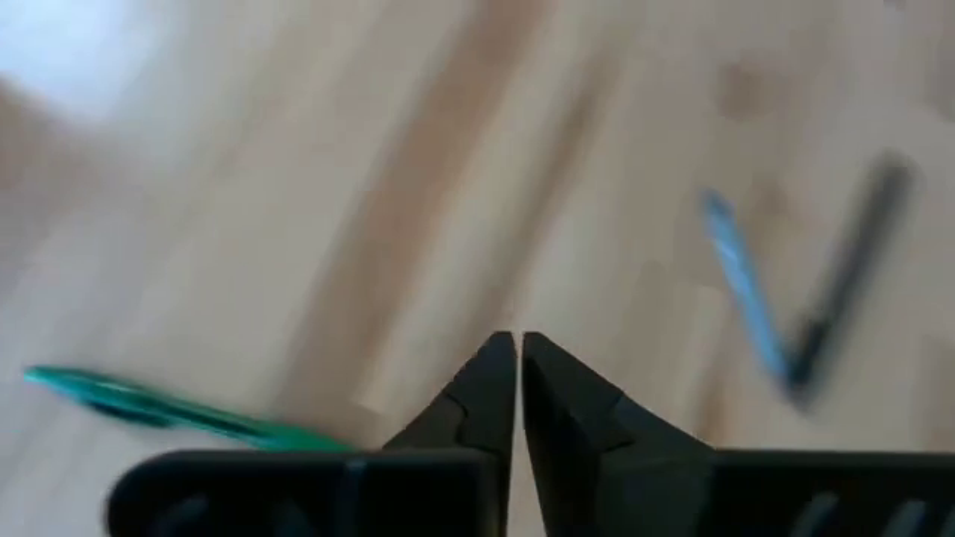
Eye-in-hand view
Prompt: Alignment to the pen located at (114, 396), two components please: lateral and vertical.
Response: 16.4 centimetres left, 6.1 centimetres down

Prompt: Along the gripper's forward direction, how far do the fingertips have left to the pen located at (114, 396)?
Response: 7.3 centimetres

